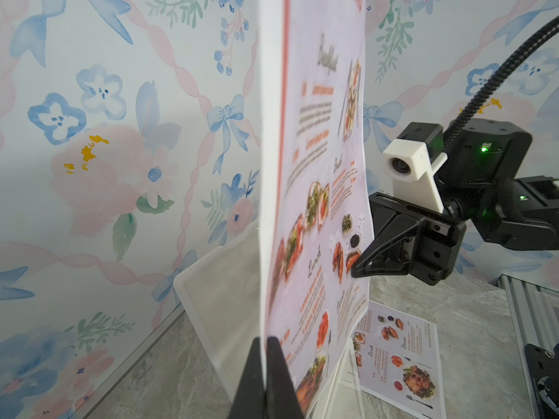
camera to the spot at pixel [1, 220] distance pls
Use centimetres. Answer in JSON.
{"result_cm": 28.1}

Looking at this photo, what's the depth of the spot at pixel [491, 56]? Use centimetres. Answer in JSON.
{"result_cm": 52.2}

How far is the spot at pixel [491, 56] to the spot at pixel [79, 66]? Use centimetres. Answer in JSON.
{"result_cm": 76.0}

From the camera's point of view, which is nearer: the spot at pixel [99, 206] or the spot at pixel [79, 66]? Answer in JSON.
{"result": "spot at pixel [79, 66]"}

Distance of the spot at pixel [248, 54] from the lens? Use centimetres. Answer in JSON.
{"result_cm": 60.4}

